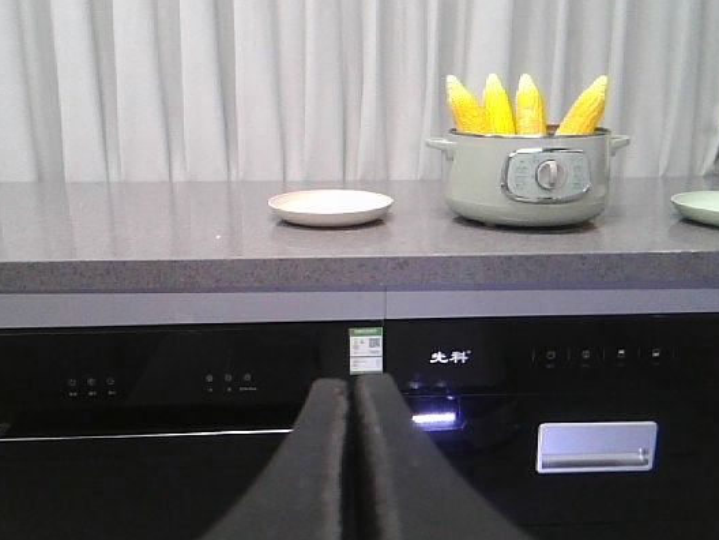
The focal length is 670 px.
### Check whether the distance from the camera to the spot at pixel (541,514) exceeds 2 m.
no

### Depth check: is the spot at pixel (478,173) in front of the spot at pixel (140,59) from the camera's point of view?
yes

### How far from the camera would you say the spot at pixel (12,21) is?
1.3 m

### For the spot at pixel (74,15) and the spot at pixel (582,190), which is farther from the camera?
the spot at pixel (74,15)

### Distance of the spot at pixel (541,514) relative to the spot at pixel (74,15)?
1.2 m

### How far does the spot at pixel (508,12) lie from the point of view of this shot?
1.4 m

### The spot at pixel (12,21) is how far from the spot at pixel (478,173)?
1.0 m

